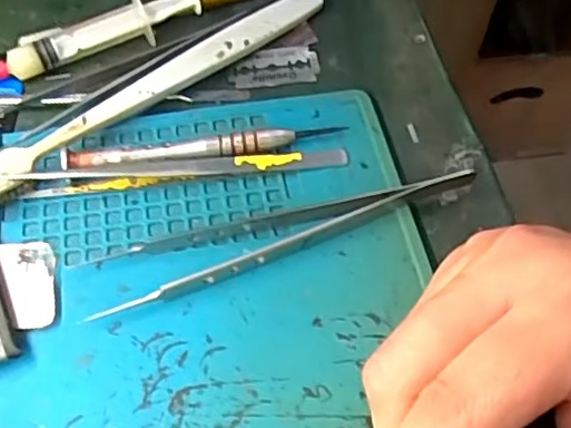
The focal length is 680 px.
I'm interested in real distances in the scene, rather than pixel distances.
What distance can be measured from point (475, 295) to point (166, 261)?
0.118 m

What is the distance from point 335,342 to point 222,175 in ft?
0.269

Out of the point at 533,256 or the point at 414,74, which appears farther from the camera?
the point at 414,74

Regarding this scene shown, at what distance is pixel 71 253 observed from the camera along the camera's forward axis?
252 mm

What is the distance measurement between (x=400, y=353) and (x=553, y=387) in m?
0.038

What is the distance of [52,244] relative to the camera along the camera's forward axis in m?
0.254

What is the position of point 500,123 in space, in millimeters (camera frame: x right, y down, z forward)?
(366, -155, 1192)

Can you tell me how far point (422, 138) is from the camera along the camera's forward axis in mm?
292

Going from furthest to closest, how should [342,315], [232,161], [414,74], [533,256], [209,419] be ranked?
[414,74] → [232,161] → [342,315] → [209,419] → [533,256]

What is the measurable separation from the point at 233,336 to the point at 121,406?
4.4cm

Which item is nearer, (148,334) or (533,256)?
(533,256)

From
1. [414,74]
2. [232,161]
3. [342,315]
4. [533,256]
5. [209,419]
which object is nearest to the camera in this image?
[533,256]

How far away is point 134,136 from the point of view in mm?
286

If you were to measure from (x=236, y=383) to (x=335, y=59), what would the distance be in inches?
6.40

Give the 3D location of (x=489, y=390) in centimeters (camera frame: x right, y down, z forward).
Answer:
(4.8, 4.2, 16.2)

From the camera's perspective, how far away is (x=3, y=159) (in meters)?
0.258

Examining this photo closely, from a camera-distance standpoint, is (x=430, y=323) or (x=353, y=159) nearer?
(x=430, y=323)

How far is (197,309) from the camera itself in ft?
0.790

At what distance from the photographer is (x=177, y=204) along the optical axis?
0.267 metres

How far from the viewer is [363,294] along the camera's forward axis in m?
0.247

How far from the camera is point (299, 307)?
243mm

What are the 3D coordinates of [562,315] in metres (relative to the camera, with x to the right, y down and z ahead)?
(0.066, 0.024, 0.164)

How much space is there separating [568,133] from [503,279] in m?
1.172
